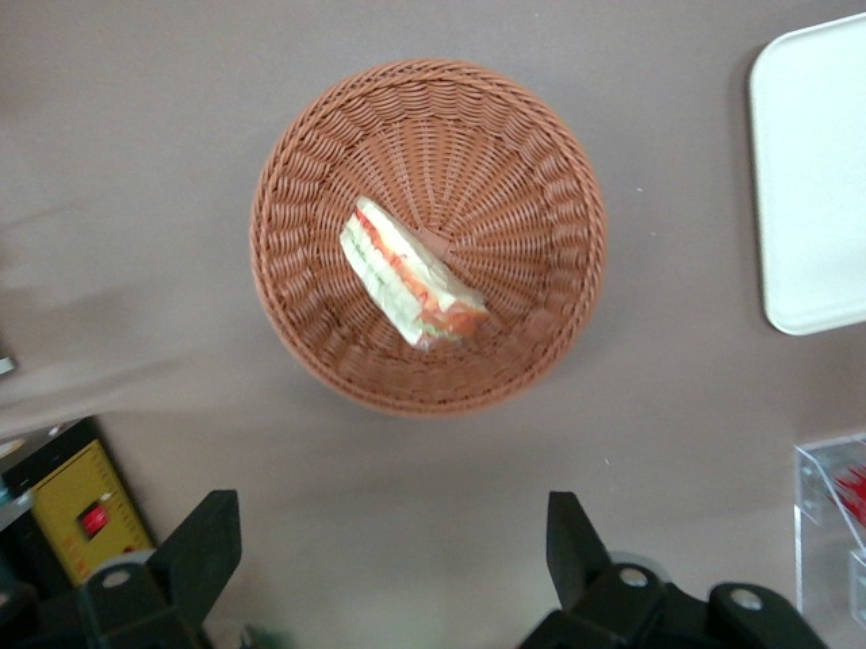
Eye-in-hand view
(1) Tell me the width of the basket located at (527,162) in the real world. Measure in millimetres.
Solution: Approximately 288 millimetres
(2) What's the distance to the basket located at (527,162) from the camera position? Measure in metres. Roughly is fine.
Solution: Approximately 0.45 metres
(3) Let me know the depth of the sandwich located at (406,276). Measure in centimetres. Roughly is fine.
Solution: Approximately 39 centimetres
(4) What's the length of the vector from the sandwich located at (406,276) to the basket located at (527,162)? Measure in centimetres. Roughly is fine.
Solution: Approximately 16 centimetres
